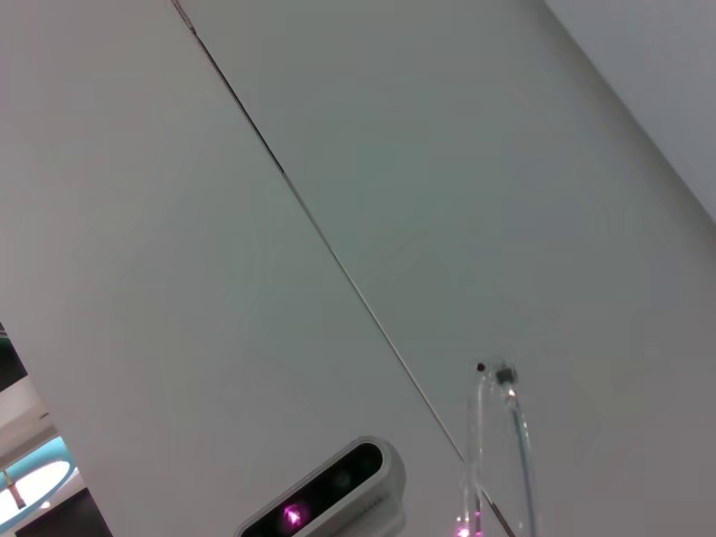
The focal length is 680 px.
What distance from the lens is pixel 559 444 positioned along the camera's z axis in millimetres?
718

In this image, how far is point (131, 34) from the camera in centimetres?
83.3

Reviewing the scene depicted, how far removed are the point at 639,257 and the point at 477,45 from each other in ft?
0.977

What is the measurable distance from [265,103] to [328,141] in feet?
0.293

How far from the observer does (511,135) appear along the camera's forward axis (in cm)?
76.0

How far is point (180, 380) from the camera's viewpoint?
77.2 cm

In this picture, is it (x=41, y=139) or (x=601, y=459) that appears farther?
(x=41, y=139)

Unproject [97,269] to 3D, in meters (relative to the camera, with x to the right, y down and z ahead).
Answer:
(-0.314, -0.002, 0.801)

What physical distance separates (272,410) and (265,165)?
28.1 centimetres

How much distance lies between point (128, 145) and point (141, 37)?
13.6 centimetres

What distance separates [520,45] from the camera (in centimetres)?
77.0

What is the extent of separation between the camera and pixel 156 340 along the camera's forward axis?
782mm

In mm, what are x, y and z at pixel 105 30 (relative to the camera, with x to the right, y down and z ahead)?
(-318, -294, 838)

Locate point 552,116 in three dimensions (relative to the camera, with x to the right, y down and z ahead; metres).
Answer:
(0.207, -0.171, 0.757)

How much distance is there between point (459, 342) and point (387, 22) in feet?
1.244

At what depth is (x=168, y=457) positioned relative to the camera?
0.761 m

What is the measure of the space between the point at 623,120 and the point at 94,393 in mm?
668

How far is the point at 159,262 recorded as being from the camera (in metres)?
0.792

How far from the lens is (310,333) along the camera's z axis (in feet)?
2.495
